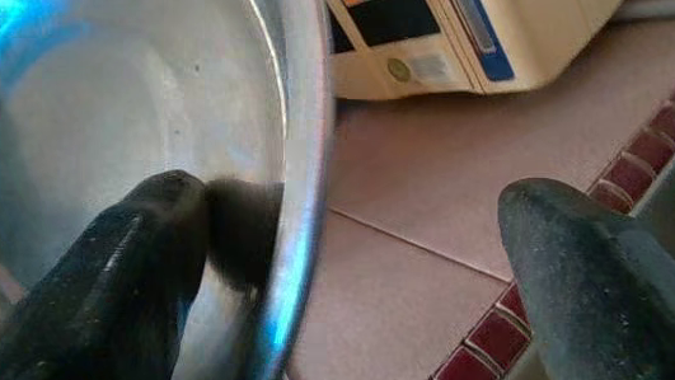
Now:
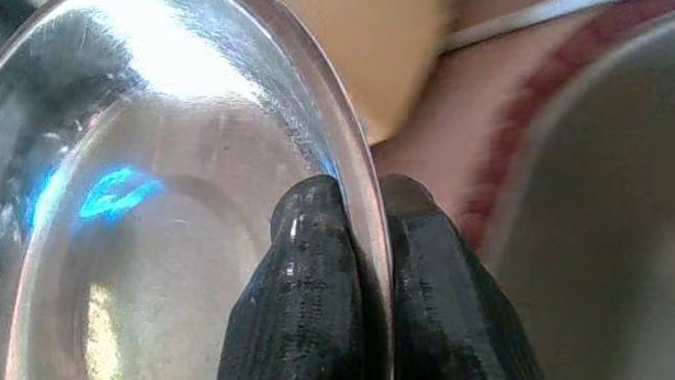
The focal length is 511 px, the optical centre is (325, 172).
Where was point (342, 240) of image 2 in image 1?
on the gripper
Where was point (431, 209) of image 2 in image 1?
on the gripper
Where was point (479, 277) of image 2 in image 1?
on the gripper
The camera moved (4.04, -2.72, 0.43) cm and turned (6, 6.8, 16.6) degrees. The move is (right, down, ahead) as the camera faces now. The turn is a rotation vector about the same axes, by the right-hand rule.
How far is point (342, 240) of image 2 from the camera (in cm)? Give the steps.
In image 1: it moves with the camera, so can't triangulate
Depth ≈ 7.0 cm
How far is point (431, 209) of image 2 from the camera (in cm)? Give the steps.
In image 1: it moves with the camera, so can't triangulate
Depth ≈ 7.8 cm
